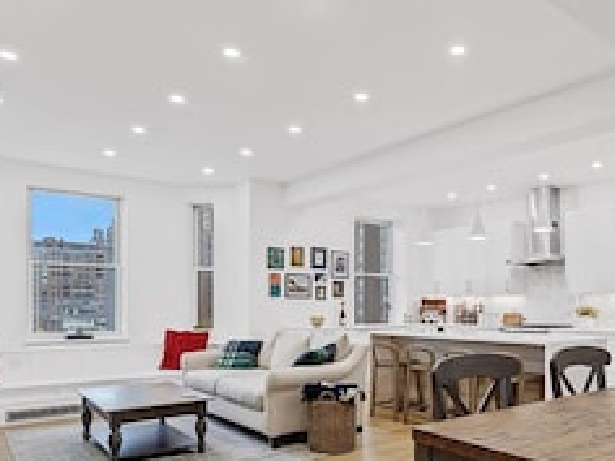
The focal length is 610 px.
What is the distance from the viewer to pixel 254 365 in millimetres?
6728

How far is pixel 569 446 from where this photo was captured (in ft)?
5.34

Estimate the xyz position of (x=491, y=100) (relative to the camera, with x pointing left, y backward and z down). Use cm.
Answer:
(-152, -482, -101)

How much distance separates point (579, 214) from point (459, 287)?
2369 millimetres

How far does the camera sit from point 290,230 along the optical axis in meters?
8.43

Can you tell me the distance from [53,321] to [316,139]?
4.01 metres

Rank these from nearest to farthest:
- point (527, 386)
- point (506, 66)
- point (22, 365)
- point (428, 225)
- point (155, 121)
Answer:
point (506, 66), point (527, 386), point (155, 121), point (22, 365), point (428, 225)

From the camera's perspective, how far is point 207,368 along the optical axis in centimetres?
699

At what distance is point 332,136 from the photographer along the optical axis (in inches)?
241

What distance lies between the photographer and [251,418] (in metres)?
5.32

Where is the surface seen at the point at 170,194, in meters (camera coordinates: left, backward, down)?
(1.65, -8.64, -0.39)

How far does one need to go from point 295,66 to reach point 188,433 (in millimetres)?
3276

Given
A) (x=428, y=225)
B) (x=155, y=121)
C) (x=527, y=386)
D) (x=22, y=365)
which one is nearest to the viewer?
(x=527, y=386)

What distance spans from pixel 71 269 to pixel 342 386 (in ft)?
14.2

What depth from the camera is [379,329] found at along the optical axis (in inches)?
263

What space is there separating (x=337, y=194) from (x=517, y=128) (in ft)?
9.60

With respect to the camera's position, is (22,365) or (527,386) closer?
(527,386)

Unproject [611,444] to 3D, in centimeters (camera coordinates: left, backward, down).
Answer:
(-92, -164, 65)

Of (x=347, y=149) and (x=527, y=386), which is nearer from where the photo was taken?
(x=527, y=386)

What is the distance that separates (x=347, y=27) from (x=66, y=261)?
550 centimetres

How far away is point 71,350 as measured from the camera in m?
7.72

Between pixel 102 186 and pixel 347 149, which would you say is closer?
pixel 347 149

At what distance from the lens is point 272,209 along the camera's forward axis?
8.23 meters
